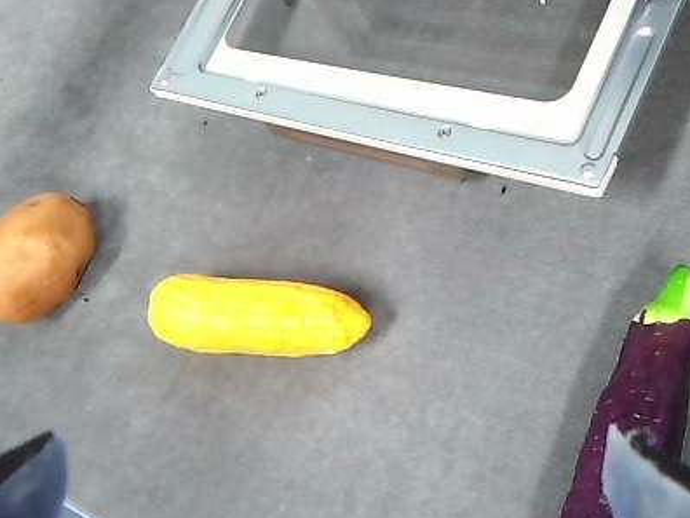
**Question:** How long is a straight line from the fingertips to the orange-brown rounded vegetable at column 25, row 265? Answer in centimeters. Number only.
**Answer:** 40.5

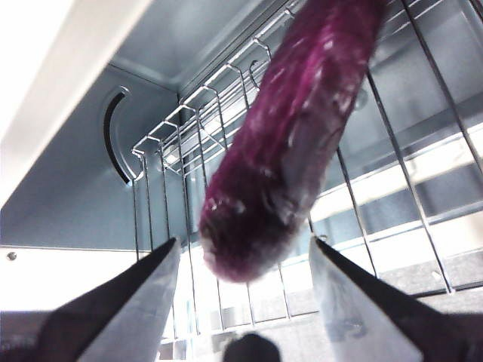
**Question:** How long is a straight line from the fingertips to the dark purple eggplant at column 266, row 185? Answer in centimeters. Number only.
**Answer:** 2.6

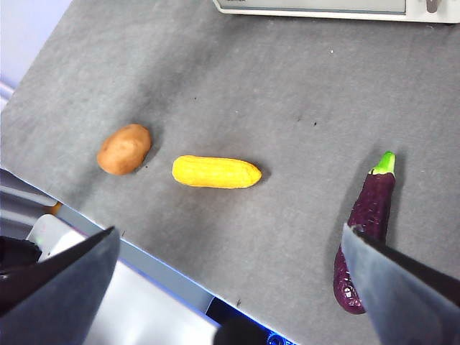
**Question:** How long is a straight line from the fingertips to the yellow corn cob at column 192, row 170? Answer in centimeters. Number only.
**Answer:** 31.4

